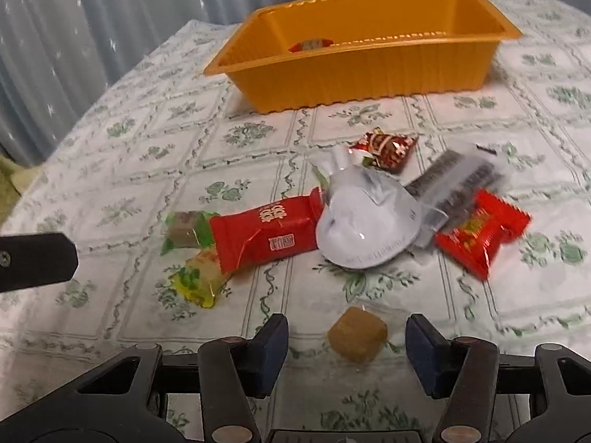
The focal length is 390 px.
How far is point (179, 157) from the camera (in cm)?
33.7
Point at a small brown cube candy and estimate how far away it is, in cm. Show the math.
Location: (359, 333)
Edge pixels: (341, 357), (375, 314)
Apparent size = sqrt((375 - 341)^2 + (357 - 314)^2) = 55 px
Physical size ≈ 2.4 cm
Distance = focal length * physical size / apparent size = 390 * 2.4 / 55 = 17.0 cm
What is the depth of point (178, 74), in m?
0.540
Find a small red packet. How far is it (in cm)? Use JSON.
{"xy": [483, 231], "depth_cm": 18.4}
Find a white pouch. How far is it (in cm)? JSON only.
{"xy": [365, 224], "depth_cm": 19.2}
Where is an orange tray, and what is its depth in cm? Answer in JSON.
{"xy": [373, 78], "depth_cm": 32.1}
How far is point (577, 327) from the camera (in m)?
0.154
